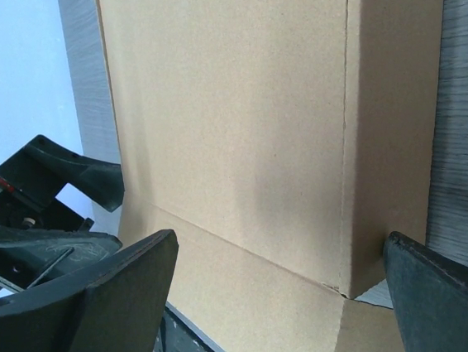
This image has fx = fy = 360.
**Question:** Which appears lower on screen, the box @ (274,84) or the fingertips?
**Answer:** the fingertips

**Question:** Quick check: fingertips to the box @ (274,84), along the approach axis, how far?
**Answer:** roughly 1.8 inches

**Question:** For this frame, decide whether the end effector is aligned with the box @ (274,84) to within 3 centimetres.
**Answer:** no

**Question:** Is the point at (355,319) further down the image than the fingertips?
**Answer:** yes

